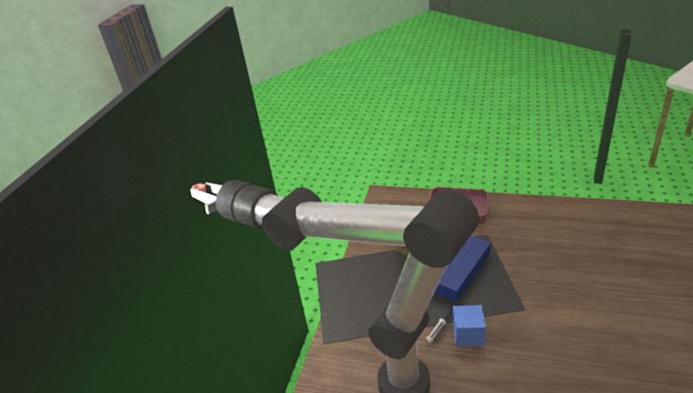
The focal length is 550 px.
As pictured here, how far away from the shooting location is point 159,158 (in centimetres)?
114.5

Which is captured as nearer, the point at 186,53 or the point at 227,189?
the point at 227,189

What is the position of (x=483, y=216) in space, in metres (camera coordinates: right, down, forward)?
(0.351, 0.050, 1.419)

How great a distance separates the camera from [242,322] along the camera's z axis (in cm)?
157.7

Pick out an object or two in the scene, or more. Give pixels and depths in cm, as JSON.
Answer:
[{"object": "cube", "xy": [469, 325], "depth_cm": 110.5}, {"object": "box", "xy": [463, 268], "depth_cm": 126.1}, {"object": "screwdriver", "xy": [439, 325], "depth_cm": 116.4}]

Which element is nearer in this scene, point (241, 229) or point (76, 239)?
point (76, 239)

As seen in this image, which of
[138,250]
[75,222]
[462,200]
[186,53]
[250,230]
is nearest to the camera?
[462,200]

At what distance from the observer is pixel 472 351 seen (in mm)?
1124

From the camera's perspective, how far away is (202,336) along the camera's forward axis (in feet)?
4.476

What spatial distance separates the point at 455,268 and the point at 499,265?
11.9 cm

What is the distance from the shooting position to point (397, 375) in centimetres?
101.3

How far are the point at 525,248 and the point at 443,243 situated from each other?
690mm

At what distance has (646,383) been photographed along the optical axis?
1024 mm

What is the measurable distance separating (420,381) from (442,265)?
0.385 m

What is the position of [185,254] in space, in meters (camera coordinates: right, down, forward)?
(-0.366, 0.131, 1.264)

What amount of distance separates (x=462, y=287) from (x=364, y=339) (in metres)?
0.248

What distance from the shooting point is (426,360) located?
3.675 feet

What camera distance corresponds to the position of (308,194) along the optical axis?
3.090ft
